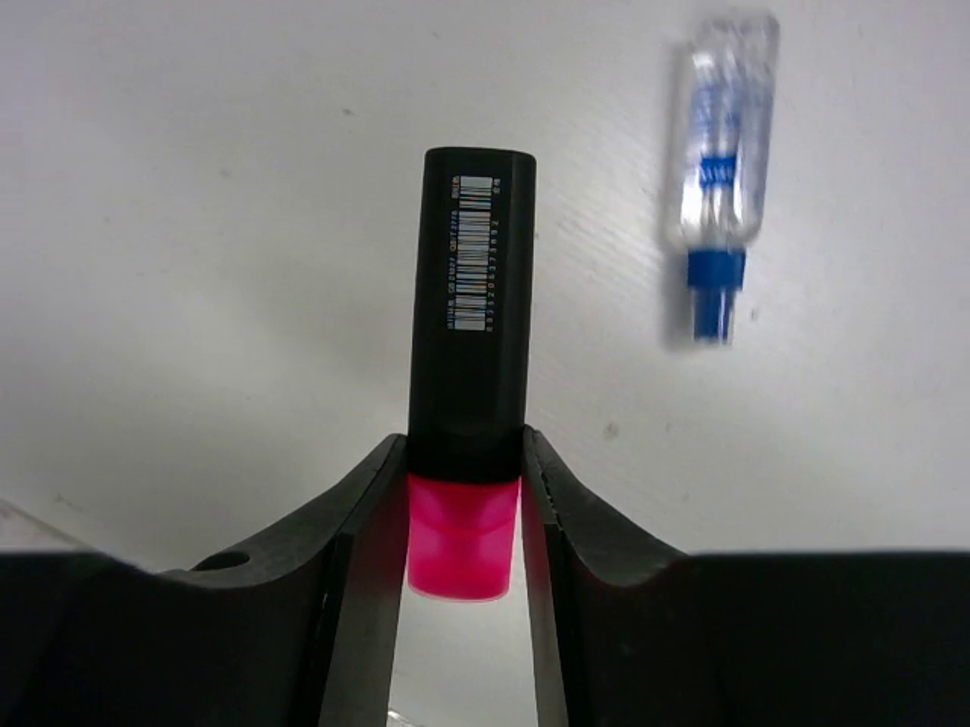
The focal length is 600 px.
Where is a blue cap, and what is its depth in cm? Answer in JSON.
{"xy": [716, 271], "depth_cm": 24.1}
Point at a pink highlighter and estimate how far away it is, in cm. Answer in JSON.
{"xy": [473, 296], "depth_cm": 12.8}
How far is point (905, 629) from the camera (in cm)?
3.1
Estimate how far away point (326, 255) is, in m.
0.250
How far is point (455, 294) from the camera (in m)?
0.128
